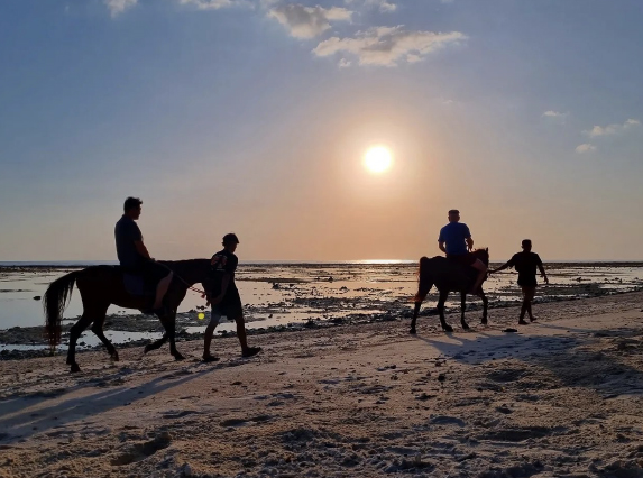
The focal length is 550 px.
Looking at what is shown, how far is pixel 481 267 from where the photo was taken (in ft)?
40.0

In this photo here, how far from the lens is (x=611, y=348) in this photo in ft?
24.9

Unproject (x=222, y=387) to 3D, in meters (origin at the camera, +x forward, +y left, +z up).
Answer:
(6.54, 1.17, -1.77)

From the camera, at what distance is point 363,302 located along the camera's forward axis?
25.3m

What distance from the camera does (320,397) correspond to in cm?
587

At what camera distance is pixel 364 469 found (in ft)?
12.9

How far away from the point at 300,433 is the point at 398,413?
1073mm

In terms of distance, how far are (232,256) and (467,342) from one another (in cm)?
427

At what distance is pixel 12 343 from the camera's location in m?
13.8

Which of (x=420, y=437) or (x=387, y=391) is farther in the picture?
(x=387, y=391)

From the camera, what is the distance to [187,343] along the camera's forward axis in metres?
12.0

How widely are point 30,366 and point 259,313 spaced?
38.0 ft

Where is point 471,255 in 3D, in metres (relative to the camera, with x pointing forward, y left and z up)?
(12.31, -3.36, -0.37)

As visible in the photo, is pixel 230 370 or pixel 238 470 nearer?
pixel 238 470

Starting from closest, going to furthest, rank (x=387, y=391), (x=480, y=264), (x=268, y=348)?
(x=387, y=391) → (x=268, y=348) → (x=480, y=264)

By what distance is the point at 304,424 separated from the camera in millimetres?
4817

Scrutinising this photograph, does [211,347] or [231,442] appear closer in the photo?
[231,442]

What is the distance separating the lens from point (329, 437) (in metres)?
4.56

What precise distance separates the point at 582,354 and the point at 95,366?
734cm

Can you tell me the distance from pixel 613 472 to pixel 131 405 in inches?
178

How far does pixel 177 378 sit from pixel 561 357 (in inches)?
199

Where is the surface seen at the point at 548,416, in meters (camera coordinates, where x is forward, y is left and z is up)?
(4.87, -2.00, -1.57)

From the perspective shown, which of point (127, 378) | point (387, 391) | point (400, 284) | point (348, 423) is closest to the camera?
point (348, 423)
